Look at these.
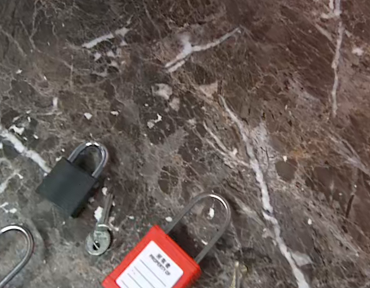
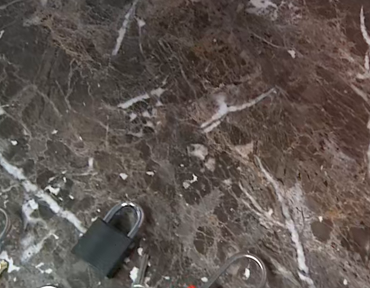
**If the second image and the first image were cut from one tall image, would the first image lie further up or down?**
Down.

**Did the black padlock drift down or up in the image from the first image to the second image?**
Down.

